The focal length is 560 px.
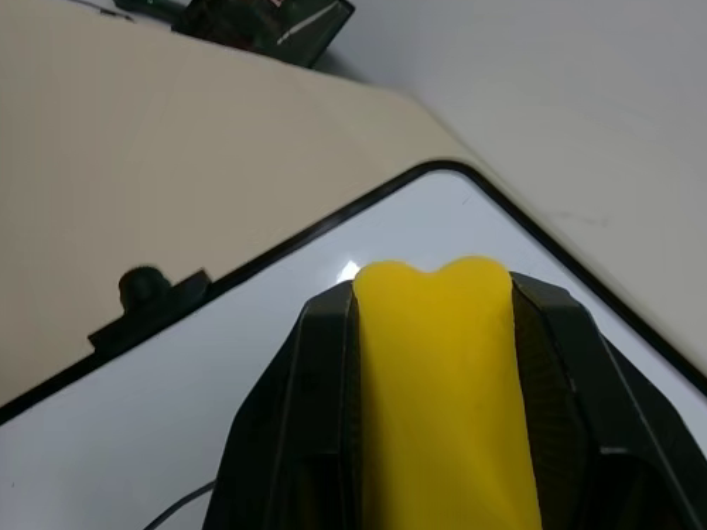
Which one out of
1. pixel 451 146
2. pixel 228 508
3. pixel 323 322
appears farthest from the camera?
pixel 451 146

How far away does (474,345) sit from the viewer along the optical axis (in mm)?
90

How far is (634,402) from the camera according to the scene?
67mm

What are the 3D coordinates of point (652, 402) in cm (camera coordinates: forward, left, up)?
(6.8, -3.7, -1.7)

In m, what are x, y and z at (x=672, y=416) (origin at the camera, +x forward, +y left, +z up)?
(0.066, -0.039, -0.018)

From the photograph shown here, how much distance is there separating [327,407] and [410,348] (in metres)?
0.03

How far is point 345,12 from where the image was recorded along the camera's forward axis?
797 mm

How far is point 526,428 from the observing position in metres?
0.08

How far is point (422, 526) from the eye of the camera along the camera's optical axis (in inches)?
3.02

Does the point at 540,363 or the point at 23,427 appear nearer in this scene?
the point at 540,363

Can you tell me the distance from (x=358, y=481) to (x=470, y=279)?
0.04 metres

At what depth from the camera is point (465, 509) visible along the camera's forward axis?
77mm

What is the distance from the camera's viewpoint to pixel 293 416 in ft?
0.22

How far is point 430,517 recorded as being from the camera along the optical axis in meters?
0.08

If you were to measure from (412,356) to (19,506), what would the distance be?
0.09 metres

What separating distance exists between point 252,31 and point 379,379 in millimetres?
867

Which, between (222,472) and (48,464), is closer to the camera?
(222,472)

